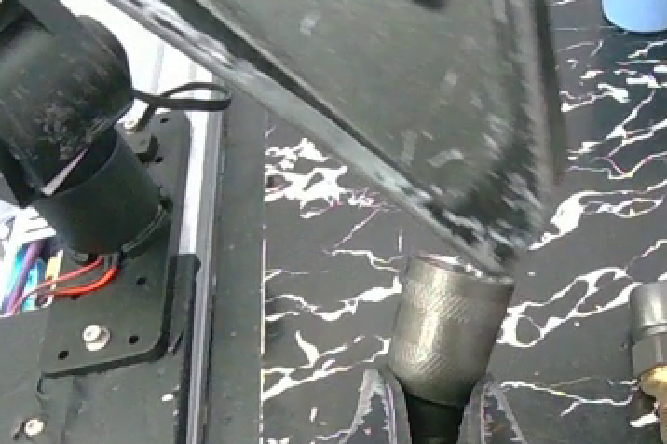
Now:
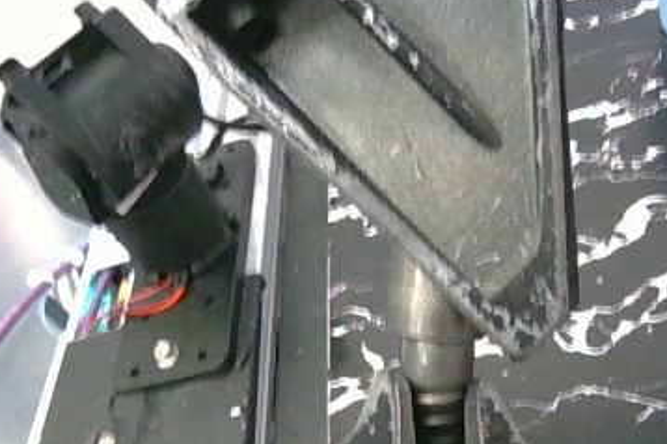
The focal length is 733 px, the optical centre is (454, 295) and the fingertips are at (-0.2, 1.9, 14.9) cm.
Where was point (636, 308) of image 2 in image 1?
[565, 303]
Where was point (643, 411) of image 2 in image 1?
[567, 405]
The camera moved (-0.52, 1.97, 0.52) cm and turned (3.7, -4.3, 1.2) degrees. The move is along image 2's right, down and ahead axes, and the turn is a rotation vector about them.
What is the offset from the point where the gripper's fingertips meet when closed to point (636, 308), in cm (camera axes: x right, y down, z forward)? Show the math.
Match in image 1: (565, 303)
Lens distortion: small
With the camera's turn undone = (565, 303) rotated by (-3.7, 4.3, -1.2) degrees = (623, 348)
Parallax in y = 348 - 308 = 40 px
Pixels from centre = 348 - 295 = 53 px
Depth = (focal length * move down - pixels from centre * move ahead) / parallax = (733 * 1.97 - 53 * 0.52) / 40 = (1444.01 - 27.56) / 40 = 1416.45 / 40 = 35.4 cm
Right of the camera = (x - centre x) * depth / focal length = (636 - 454) * 35.4 / 733 = 8.8 cm
Down from the camera = (y - centre y) * depth / focal length = (308 - 295) * 35.4 / 733 = 0.6 cm
From the fingertips = (right, down, depth) - fingertips = (8.8, 0.6, 35.4) - (-0.2, 1.9, 14.9) = (9.0, -1.3, 20.5) cm
Between the fingers? no
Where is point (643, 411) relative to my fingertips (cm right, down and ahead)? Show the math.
Match in image 1: (567, 405)
Lens distortion: small
With the camera's turn undone = (567, 405) rotated by (-3.7, 4.3, -1.2) degrees = (629, 453)
Parallax in y = 453 - 411 = 42 px
Pixels from centre = 453 - 295 = 158 px
Depth = (focal length * move down - pixels from centre * move ahead) / parallax = (733 * 1.97 - 158 * 0.52) / 42 = (1444.01 - 82.16) / 42 = 1361.85 / 42 = 32.4 cm
Right of the camera = (x - centre x) * depth / focal length = (643 - 454) * 32.4 / 733 = 8.4 cm
Down from the camera = (y - centre y) * depth / focal length = (411 - 295) * 32.4 / 733 = 5.1 cm
From the fingertips = (right, down, depth) - fingertips = (8.4, 5.1, 32.4) - (-0.2, 1.9, 14.9) = (8.6, 3.2, 17.5) cm
Between the fingers? no
